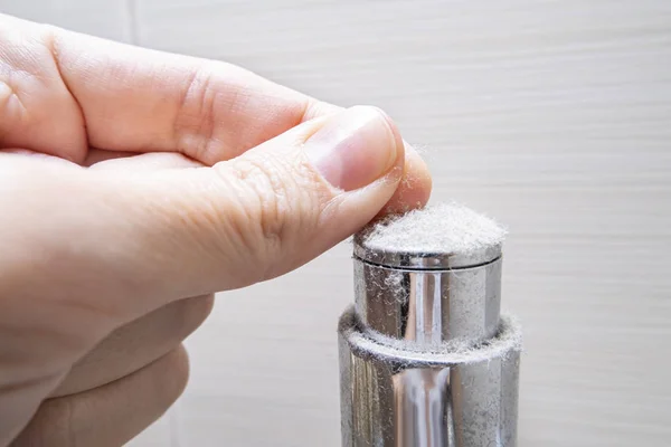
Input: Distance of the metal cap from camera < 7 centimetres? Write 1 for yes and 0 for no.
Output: 0
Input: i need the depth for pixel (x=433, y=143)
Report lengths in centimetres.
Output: In camera coordinates, pixel (x=433, y=143) has a depth of 19.1 centimetres.
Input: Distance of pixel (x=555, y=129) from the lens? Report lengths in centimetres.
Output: The range from the camera to pixel (x=555, y=129) is 18.2 centimetres.
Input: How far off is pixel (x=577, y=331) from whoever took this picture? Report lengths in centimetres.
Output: Measured from the camera, pixel (x=577, y=331) is 19.0 centimetres away.
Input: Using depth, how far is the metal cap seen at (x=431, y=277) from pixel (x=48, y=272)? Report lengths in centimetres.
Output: The Euclidean distance from the metal cap seen at (x=431, y=277) to pixel (x=48, y=272) measures 6.3 centimetres.
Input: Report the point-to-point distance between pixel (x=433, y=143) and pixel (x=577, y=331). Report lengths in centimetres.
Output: The direct distance between pixel (x=433, y=143) and pixel (x=577, y=331) works out to 5.7 centimetres.
